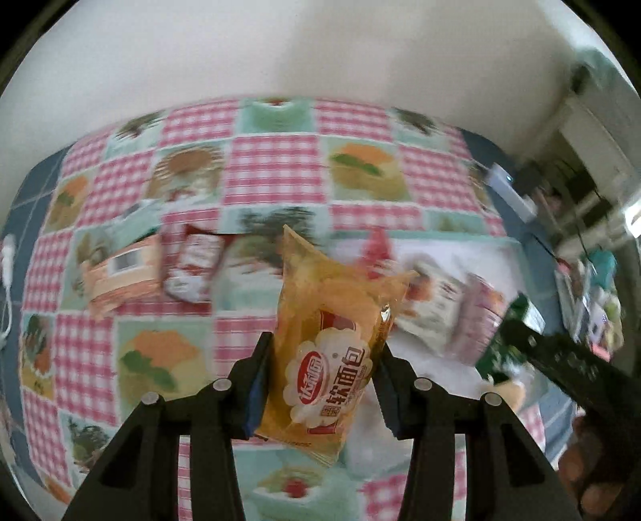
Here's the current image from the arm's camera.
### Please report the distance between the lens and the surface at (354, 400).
Around 0.096m.

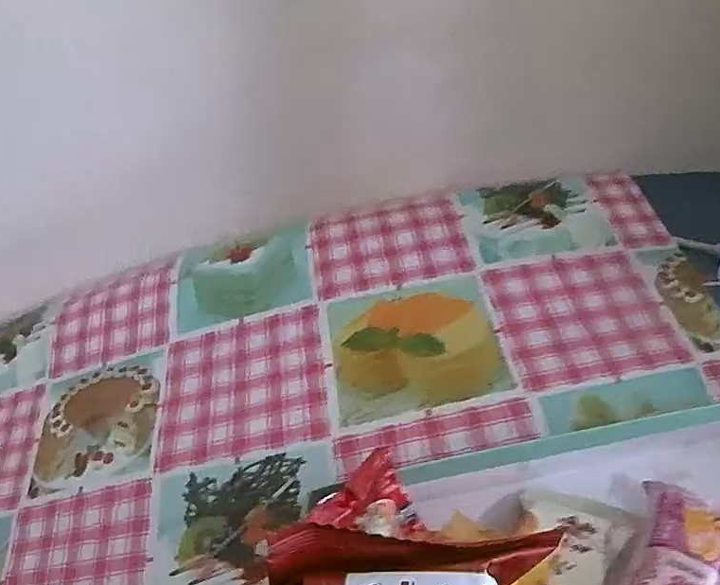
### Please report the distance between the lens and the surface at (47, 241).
Around 0.522m.

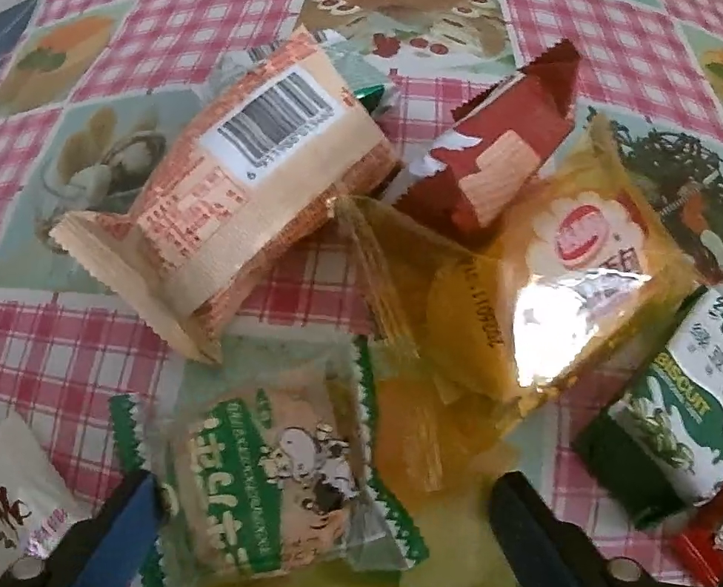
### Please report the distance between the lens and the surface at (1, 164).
Around 0.198m.

